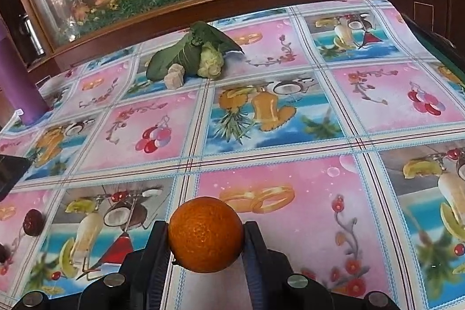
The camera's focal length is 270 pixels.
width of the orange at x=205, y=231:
3.1 cm
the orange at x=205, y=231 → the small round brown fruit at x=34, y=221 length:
20.0 cm
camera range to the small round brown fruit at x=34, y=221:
22.0 cm
